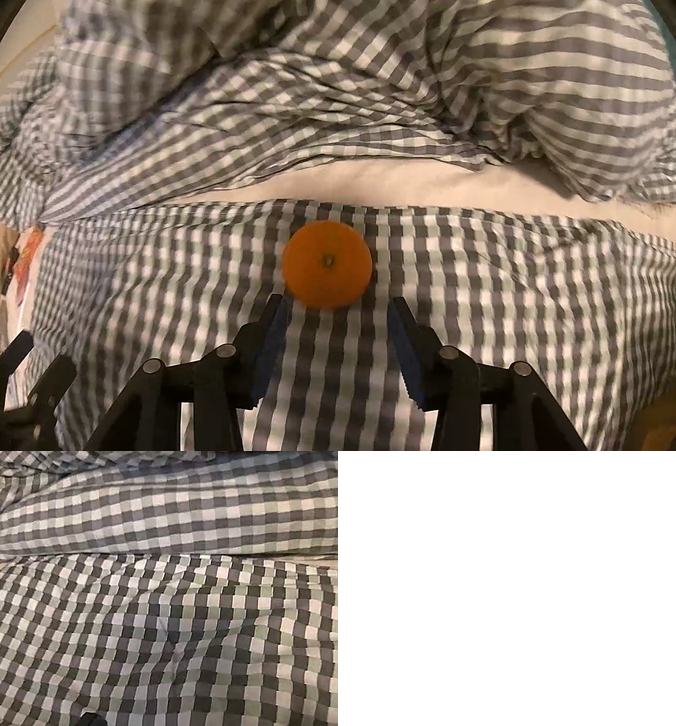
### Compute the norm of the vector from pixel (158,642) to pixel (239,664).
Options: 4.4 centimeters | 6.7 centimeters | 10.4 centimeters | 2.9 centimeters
6.7 centimeters

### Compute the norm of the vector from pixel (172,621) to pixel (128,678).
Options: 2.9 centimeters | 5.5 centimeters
5.5 centimeters

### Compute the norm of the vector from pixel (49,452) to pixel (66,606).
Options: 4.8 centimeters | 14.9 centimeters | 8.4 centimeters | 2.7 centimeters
14.9 centimeters

